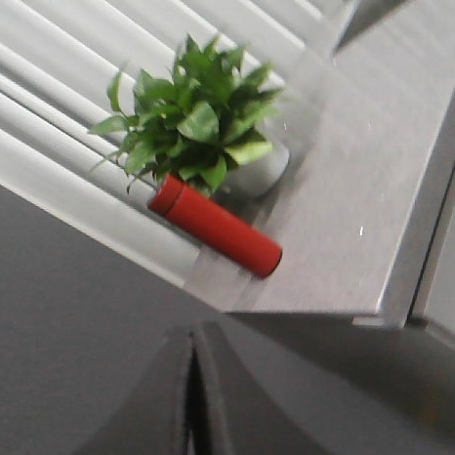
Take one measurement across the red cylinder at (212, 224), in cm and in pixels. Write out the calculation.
Real size ~ 21.7 cm
Opposite edges: (158, 190), (276, 264)
Size in pixels = sqrt((276 - 158)**2 + (264 - 190)**2) = 139 px
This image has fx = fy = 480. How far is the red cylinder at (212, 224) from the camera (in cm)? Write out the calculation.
Distance from the camera = focal length * real size / size in pixels = 480 * 21.7 / 139 = 74.9 cm
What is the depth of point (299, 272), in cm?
68.2
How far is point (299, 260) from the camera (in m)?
0.699
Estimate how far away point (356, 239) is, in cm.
62.0
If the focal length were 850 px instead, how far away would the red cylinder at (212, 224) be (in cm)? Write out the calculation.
Distance from the camera = focal length * real size / size in pixels = 850 * 21.7 / 139 = 132.7 cm
